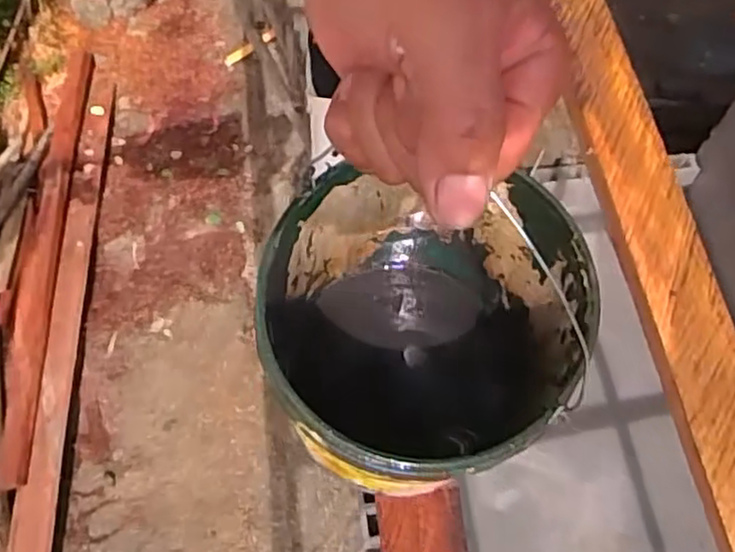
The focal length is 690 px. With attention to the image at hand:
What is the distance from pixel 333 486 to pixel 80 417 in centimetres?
102.5

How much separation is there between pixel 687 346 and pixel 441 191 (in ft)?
1.103

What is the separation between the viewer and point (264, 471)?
8.661 feet

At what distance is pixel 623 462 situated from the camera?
2.479m

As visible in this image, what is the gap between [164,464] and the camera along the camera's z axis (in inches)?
104.96

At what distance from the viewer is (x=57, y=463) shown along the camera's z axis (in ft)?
8.340

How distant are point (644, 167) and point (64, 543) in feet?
8.165

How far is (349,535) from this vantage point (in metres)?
2.496

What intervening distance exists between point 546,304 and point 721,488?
157 mm

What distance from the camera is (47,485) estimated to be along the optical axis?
8.127 ft

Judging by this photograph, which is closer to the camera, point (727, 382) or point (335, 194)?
point (335, 194)

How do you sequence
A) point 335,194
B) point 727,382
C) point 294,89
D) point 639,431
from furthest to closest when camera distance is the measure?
point 294,89 > point 639,431 > point 727,382 > point 335,194

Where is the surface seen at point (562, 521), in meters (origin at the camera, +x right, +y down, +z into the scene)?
(0.681, 0.857, 2.399)

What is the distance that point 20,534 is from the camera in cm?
235.2

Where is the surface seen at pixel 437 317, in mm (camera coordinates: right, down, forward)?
(54, 32, 529)

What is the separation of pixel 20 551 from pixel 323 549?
0.999 meters

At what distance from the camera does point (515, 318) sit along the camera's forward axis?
0.483 metres

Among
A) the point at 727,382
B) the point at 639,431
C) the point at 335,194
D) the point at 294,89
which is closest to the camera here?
the point at 335,194

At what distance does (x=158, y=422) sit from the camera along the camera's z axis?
9.037 feet

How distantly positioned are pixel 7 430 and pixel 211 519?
0.817 m

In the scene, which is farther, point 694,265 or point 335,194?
point 694,265

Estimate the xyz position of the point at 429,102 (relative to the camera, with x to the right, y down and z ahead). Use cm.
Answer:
(1.7, -4.8, 18.8)

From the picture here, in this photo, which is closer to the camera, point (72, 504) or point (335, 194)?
point (335, 194)
